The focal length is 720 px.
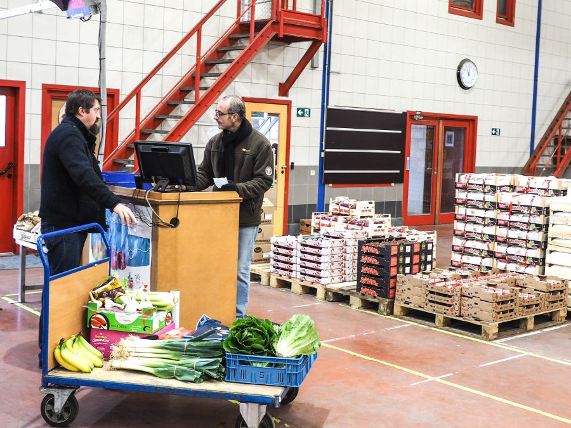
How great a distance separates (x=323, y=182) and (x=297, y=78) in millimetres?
2004

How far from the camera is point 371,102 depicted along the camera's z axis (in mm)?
14240

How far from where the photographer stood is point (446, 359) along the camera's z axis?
6400 mm

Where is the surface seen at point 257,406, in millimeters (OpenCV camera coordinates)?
(-163, 1135, 4270)

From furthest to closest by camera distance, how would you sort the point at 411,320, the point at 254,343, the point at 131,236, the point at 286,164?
1. the point at 286,164
2. the point at 411,320
3. the point at 131,236
4. the point at 254,343

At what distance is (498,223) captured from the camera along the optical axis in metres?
8.93

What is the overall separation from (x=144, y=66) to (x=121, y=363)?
7425 millimetres

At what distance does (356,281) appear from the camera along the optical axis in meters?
9.11

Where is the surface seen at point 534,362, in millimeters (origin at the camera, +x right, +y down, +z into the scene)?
(2229, 1329, 6421)

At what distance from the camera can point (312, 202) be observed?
1359 cm

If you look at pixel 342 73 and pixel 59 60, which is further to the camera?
pixel 342 73

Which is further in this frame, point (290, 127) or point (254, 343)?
point (290, 127)

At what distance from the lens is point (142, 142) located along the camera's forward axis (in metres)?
5.24

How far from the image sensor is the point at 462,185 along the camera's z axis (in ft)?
30.9

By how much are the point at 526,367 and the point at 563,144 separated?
43.0ft

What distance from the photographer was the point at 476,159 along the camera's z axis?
54.0ft

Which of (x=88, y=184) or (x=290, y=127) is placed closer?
(x=88, y=184)

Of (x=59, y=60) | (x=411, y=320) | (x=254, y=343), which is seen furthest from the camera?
(x=59, y=60)

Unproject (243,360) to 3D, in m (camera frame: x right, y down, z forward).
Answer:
(-0.25, 0.89, 4.38)

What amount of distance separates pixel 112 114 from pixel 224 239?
5191mm

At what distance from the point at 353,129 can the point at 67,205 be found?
9252 mm

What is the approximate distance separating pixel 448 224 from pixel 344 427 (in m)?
12.0

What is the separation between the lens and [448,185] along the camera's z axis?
16.2m
